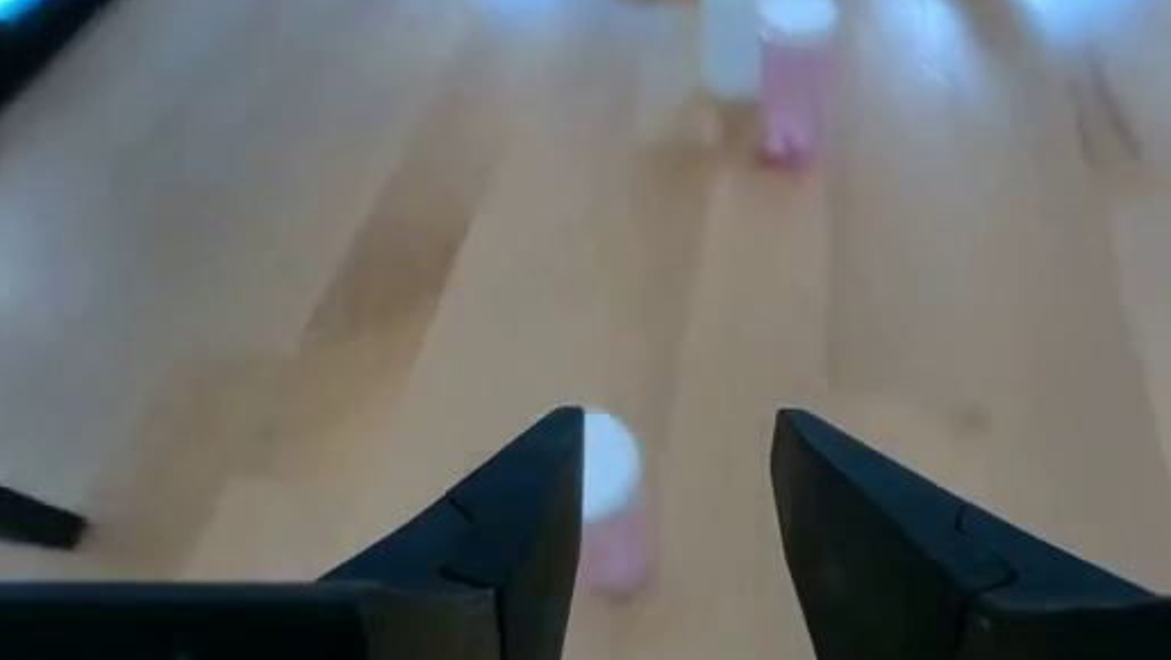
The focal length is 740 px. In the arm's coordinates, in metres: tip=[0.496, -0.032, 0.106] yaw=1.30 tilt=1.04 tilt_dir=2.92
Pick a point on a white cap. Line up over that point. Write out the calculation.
White cap: at (608, 490)
Spot straight below the gripper: (695, 654)
Error right in the image: about -0.016 m
Error up in the image: about 0.017 m
Image right, in the arm's axes = (cos(yaw), sin(yaw)) = (cos(1.30), sin(1.30)) = (0.267, 0.964)
Image up, in the arm's axes = (-sin(yaw), cos(yaw)) = (-0.964, 0.267)
Move = error right * image right + error up * image up = -0.016 * (0.267, 0.964) + 0.017 * (-0.964, 0.267) = (-0.021, -0.011) m
New position = tip + move = (0.496, -0.032) + (-0.021, -0.011) = (0.475, -0.043) m
Length of the move = sqrt((-0.021)^2 + (-0.011)^2) = 0.024 m
Lined up before moving (within 0.02 m)? 0.024 >= 0.02, so no
